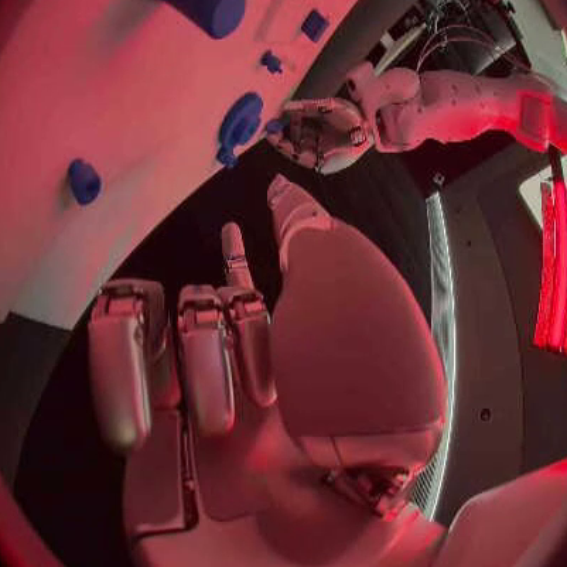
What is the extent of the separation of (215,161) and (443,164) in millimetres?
2806

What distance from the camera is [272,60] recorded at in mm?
128

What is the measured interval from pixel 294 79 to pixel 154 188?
231 mm

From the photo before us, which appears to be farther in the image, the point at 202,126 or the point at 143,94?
the point at 202,126

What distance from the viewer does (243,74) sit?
12.7 cm

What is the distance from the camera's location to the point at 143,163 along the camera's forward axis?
0.105 m

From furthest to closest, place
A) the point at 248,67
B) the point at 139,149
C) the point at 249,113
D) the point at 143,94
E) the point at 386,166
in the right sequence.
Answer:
the point at 386,166, the point at 249,113, the point at 248,67, the point at 139,149, the point at 143,94

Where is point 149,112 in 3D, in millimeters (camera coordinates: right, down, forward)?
(-80, -79, 77)

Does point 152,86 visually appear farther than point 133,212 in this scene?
No

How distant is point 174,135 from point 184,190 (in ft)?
0.294

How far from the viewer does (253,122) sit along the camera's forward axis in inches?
7.20

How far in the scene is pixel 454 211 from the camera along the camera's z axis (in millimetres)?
1588

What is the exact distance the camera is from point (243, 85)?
0.462 feet

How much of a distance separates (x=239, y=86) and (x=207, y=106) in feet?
0.133

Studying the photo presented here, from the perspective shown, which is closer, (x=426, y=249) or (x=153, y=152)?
(x=153, y=152)

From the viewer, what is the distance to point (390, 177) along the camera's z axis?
5.108ft

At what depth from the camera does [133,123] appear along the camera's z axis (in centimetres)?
7.2

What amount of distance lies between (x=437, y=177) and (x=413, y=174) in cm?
34.1

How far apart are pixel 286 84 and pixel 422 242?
1990 millimetres

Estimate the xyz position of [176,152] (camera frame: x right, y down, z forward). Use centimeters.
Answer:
(-9.4, -9.0, 13.3)

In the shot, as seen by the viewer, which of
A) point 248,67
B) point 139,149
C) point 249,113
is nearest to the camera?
point 139,149

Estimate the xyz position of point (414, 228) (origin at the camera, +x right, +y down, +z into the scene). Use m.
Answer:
(1.313, -0.422, 1.596)

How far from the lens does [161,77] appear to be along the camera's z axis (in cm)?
6.6
